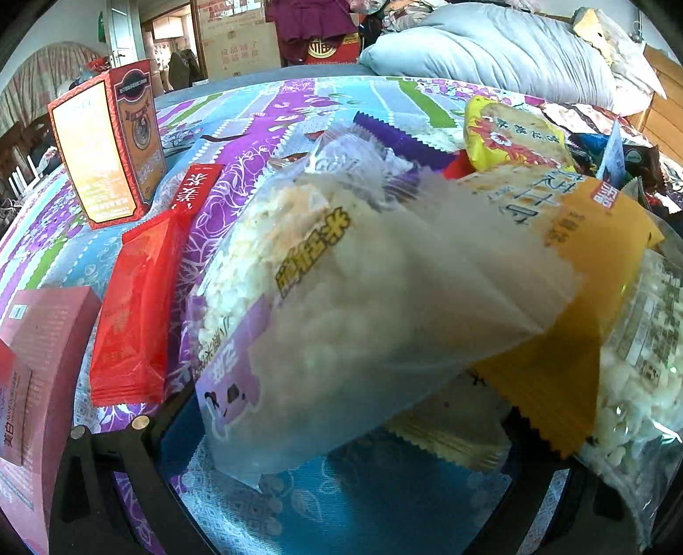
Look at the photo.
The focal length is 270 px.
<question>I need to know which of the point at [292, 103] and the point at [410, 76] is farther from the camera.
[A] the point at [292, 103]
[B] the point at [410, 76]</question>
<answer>B</answer>
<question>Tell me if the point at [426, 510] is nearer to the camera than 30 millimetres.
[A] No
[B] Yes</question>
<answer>A</answer>
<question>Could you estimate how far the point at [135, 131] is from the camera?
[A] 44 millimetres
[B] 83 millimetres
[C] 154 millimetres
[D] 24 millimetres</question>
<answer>C</answer>
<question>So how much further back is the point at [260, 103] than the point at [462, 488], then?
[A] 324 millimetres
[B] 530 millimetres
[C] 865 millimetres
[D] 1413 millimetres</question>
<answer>A</answer>
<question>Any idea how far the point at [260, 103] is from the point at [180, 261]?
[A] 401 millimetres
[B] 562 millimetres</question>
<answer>A</answer>
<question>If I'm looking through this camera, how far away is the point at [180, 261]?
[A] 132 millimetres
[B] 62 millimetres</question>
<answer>A</answer>
